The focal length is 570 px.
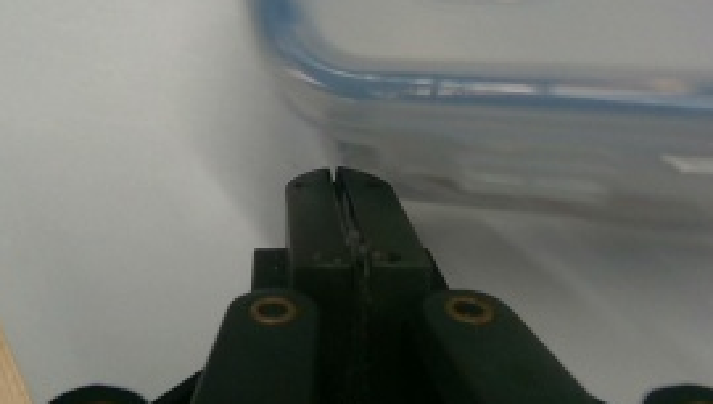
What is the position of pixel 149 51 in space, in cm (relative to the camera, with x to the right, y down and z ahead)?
(-5.7, -4.2, 15.2)

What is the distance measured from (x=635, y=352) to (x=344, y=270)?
0.176ft

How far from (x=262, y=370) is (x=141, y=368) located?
72 mm

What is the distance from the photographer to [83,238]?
13.3cm

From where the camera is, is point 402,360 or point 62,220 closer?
point 402,360

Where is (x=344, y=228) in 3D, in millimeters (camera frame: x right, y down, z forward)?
(-2, 4, 92)

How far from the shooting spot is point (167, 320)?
12.4 cm

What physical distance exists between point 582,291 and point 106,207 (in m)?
0.11

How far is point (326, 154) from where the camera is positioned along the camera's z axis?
12.6 cm

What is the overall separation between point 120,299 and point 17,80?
2.90 inches

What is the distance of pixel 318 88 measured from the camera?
0.12 m

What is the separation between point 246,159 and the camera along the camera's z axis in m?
0.13

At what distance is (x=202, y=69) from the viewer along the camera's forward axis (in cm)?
14.9

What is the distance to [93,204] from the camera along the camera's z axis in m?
0.14

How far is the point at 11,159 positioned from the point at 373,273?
112mm

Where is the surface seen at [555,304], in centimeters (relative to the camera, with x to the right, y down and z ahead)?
(3.4, 1.8, 10.5)

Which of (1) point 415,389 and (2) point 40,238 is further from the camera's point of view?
(2) point 40,238

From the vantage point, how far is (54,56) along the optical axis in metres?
0.15

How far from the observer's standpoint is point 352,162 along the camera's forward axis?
124 mm

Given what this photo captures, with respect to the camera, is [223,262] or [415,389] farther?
[223,262]
